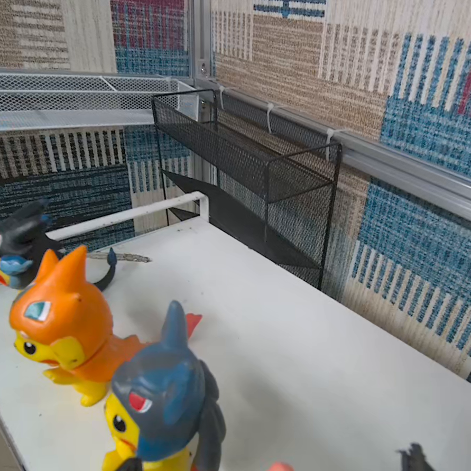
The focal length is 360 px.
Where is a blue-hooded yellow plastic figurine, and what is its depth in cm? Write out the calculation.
Location: (163, 397)
Edges: (106, 400), (218, 405)
Size in pixels = √((218 - 106)² + (405 - 400)²) = 112 px
Physical size ≈ 3.9 cm
Depth = focal length × physical size / size in pixels = 360 × 3.9 / 112 = 12.5 cm
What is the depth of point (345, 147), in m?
0.46
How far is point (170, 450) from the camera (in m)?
0.12
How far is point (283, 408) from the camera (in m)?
0.19
